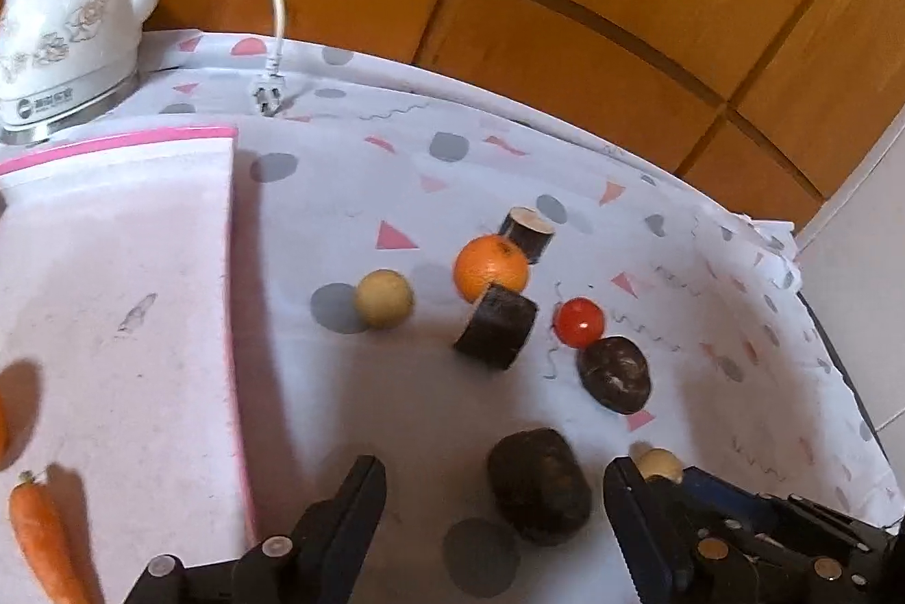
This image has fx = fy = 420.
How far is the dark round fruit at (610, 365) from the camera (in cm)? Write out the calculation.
True size ≈ 4.3 cm
Endpoints: (598, 340), (634, 412)
Size in pixels = sqrt((634 - 598)^2 + (412 - 340)^2) = 80 px
Depth = focal length * true size / size in pixels = 420 * 4.3 / 80 = 22.6 cm
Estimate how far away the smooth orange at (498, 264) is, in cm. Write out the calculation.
True size ≈ 3.8 cm
Endpoints: (453, 274), (526, 259)
Size in pixels = sqrt((526 - 453)^2 + (274 - 259)^2) = 75 px
Depth = focal length * true size / size in pixels = 420 * 3.8 / 75 = 21.3 cm
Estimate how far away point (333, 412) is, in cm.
15.1
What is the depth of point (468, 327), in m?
0.181
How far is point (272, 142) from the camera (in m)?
0.223
